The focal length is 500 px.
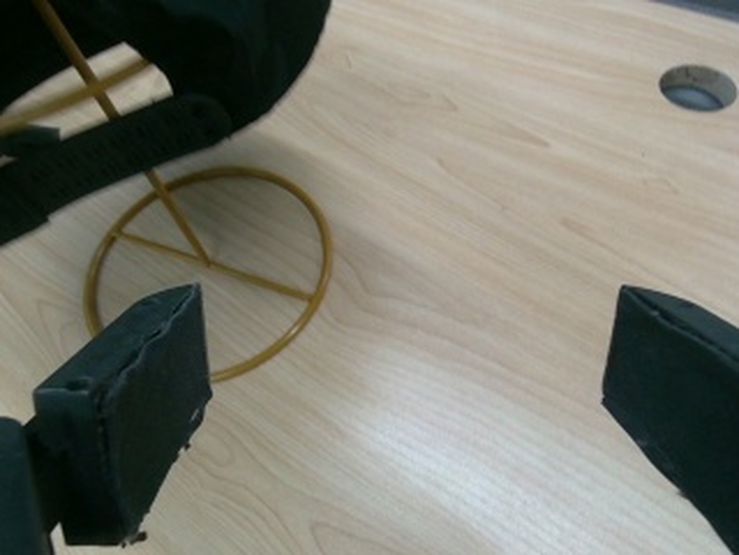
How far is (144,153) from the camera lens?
0.504 feet

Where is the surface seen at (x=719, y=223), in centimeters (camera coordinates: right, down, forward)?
(21.1, -3.3, 30.4)

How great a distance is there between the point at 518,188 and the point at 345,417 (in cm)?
18.5

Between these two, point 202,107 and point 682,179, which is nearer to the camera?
point 202,107

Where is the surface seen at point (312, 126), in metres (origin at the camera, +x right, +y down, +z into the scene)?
(-0.043, -0.115, 0.381)

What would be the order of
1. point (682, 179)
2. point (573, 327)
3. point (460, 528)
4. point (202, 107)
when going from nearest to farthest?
point (202, 107), point (460, 528), point (573, 327), point (682, 179)

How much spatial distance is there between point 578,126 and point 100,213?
34.7cm

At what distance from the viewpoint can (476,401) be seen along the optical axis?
0.861 feet

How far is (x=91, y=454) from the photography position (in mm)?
63

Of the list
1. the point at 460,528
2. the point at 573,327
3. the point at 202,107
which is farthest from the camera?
the point at 573,327

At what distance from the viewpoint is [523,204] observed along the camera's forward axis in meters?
0.33

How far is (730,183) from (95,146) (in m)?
0.35

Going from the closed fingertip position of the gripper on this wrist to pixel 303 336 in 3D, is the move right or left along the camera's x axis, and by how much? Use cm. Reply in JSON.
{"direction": "left", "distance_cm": 4.5}

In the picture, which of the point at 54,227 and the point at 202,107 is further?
the point at 54,227

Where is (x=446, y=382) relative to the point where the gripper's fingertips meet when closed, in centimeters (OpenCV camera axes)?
(3.4, 5.0, 15.6)

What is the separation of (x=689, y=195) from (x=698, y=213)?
15 mm

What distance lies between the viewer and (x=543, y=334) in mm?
277

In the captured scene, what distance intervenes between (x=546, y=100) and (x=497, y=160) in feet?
0.23

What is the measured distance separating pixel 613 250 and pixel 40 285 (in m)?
0.37

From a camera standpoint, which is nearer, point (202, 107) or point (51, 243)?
point (202, 107)

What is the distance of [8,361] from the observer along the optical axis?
0.30m

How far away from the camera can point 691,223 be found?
1.002 ft

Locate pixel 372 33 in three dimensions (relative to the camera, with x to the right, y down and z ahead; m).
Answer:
(0.003, -0.212, 0.435)

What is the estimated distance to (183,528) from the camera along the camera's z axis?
245 mm

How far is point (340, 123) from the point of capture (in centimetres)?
38.0

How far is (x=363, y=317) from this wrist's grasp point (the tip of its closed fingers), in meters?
0.18

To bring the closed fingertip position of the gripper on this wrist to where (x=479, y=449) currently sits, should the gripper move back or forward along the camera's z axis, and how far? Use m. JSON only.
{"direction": "forward", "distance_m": 0.138}
